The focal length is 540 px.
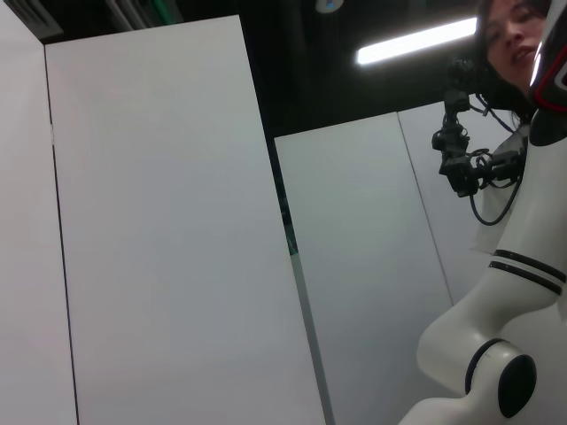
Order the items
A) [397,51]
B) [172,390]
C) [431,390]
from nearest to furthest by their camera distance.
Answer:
1. [172,390]
2. [431,390]
3. [397,51]

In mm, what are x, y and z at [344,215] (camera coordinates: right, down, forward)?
(170, 2, 1378)

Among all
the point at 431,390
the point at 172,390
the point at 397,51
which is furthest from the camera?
the point at 397,51

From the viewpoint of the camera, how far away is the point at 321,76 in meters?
4.349

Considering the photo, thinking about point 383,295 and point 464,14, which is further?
point 464,14

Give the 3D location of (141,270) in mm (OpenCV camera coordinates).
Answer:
(-221, 90, 876)

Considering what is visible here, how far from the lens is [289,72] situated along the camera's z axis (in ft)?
14.277

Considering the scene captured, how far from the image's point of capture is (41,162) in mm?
900

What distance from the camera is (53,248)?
86.1 centimetres

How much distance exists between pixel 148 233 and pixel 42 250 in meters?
0.162

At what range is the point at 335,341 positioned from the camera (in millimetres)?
1273

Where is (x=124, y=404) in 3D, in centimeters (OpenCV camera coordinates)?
(-22.7, 28.1, 80.7)

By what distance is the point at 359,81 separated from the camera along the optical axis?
4325mm

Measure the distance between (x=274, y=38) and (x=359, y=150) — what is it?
3071 millimetres

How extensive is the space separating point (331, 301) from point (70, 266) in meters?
0.644

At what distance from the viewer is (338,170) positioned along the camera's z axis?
4.684ft

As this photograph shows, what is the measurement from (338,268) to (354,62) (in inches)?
133.16

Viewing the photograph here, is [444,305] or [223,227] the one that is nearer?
[223,227]

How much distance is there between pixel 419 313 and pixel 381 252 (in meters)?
0.170

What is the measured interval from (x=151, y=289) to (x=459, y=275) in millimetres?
780

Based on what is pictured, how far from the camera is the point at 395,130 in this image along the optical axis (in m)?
1.462

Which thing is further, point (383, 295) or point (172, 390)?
point (383, 295)

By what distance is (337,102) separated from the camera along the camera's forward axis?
14.036 feet
